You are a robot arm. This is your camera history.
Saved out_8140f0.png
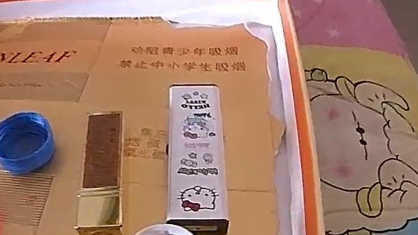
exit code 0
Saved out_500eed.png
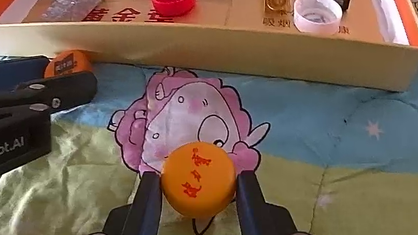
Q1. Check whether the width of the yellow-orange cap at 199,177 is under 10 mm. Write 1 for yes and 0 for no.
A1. 0

